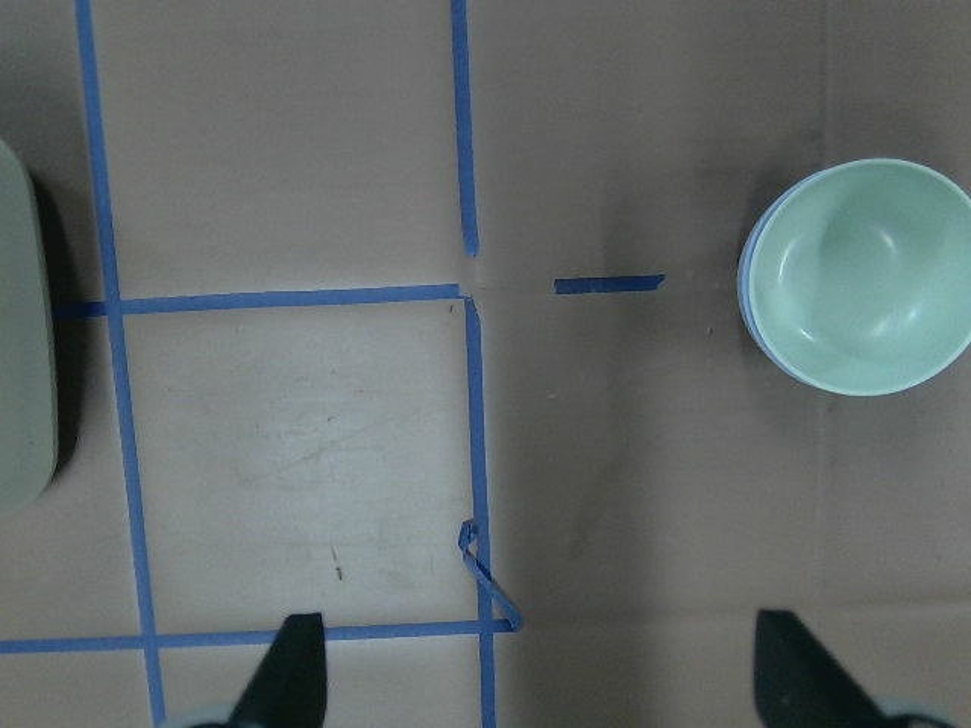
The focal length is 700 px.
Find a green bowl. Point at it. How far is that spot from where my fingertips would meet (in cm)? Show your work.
Where the fingertips would meet: pixel (543, 618), depth ≈ 16.0 cm
Green bowl: pixel (862, 272), depth ≈ 46.2 cm
Forward = object depth − fingertip depth = 46.2 − 16.0 = 30.2 cm
Right of the fingertips ≈ 23.2 cm
Down from the fingertips ≈ -11.8 cm
Total distance = √(forward² + right² + down²) = √(30.2² + 23.2² + (-11.8)²) = 39.9 cm
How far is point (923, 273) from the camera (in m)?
0.446
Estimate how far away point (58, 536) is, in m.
0.489
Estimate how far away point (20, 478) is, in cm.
46.5
